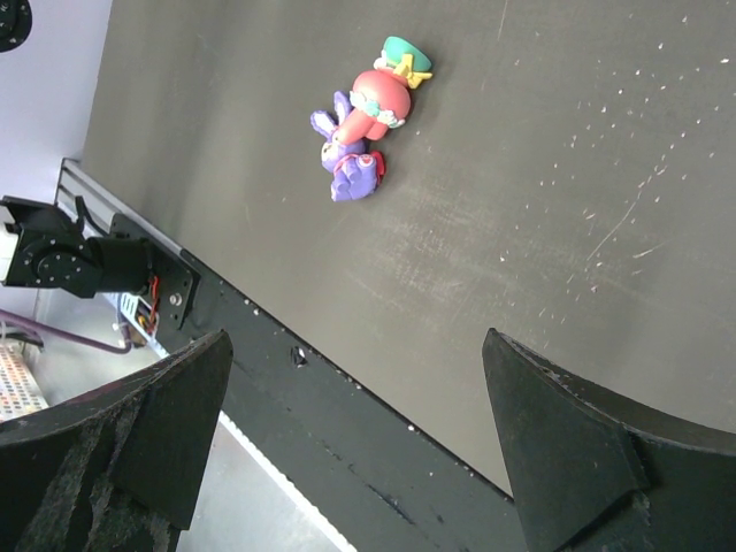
Question: Compute the depth of the spot at column 567, row 304 in camera coordinates. Answer in centimetres. No need to be exact. Number only.
Answer: 26

Question: Between the spot at column 105, row 338 and the spot at column 273, row 400, what's the distance? Answer in centimetres. No need to be exact. Number only.
Answer: 34

Question: For this image, is the camera closer to the spot at column 105, row 338 or not, when compared with the spot at column 661, row 221?
Answer: No

